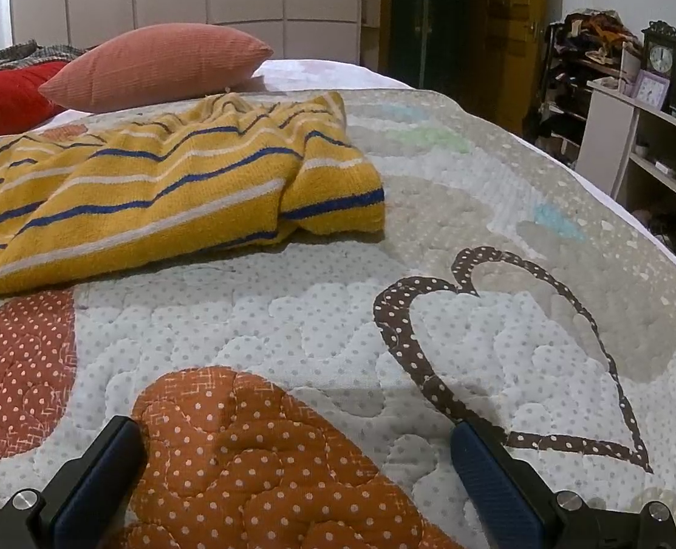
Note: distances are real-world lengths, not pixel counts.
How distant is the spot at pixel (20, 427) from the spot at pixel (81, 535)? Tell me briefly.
Just about 57 millimetres.
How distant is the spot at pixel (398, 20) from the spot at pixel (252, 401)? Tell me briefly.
Just about 3283 millimetres.
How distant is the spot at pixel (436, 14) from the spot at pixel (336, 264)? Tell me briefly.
Just about 3408 millimetres.
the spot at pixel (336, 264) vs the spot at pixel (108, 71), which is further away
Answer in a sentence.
That would be the spot at pixel (108, 71).
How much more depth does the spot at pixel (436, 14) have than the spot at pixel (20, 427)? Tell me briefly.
Estimated 2490 millimetres.
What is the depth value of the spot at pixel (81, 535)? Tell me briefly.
Close to 52 millimetres.
